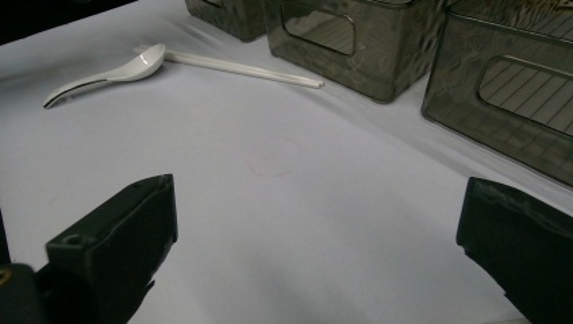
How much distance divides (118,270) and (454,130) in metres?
0.215

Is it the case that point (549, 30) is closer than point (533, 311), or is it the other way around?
point (533, 311)

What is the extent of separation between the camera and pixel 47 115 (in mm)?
290

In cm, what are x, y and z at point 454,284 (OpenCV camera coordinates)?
(8.1, 5.9, 14.0)

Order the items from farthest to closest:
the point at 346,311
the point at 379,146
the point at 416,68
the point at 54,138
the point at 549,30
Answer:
the point at 549,30
the point at 54,138
the point at 416,68
the point at 379,146
the point at 346,311

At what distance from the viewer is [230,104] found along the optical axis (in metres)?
0.262

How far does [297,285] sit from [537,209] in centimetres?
11.1

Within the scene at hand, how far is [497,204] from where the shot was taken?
2.82 inches

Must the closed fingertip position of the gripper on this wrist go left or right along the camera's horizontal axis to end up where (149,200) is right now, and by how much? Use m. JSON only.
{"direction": "left", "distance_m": 0.042}

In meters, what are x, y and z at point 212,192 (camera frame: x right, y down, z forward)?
(-0.049, 0.020, 0.198)

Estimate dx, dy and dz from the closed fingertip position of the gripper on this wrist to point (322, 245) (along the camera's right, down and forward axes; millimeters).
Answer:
(11, 39, 50)

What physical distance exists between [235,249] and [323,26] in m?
0.277

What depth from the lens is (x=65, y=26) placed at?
466 mm

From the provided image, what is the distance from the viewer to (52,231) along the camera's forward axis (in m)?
0.192

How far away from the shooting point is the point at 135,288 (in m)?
0.066

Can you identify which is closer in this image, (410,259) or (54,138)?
(410,259)

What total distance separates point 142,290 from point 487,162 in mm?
201

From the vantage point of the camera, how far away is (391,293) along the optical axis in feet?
0.462

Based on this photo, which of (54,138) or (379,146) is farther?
(54,138)

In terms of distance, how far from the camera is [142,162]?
0.226m

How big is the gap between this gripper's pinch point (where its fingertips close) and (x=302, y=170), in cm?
8.8

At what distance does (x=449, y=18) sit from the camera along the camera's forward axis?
16.7 centimetres

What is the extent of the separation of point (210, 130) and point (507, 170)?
0.210 meters

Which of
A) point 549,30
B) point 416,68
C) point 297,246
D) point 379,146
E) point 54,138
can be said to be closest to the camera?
point 297,246

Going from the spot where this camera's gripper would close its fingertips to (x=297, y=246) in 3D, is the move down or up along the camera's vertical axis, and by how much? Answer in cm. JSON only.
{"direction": "down", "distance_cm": 4.0}

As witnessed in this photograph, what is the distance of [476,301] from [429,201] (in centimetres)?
5.6

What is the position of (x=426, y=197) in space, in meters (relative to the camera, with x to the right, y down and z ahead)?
(0.083, 0.021, 0.174)
